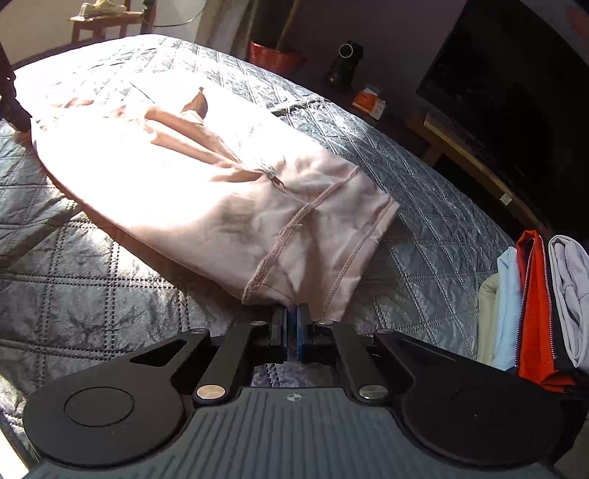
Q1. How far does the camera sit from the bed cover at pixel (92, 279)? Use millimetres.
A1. 149

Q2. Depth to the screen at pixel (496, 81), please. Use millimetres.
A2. 655

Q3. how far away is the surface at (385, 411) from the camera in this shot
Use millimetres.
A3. 49

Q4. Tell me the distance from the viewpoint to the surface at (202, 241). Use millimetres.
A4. 187

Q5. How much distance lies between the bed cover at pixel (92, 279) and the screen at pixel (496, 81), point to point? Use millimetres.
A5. 1191

